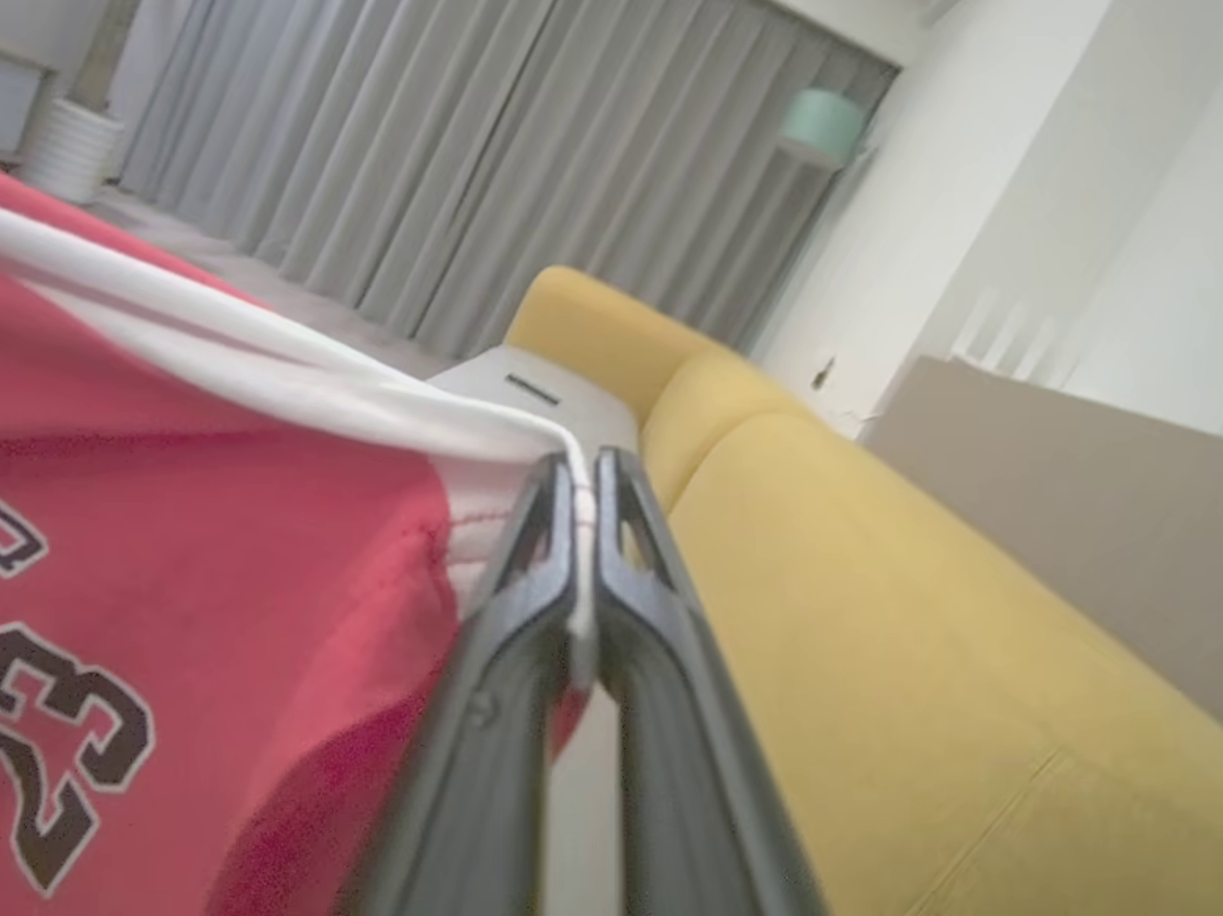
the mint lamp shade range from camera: 2.86 meters.
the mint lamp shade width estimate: 0.29 meters.
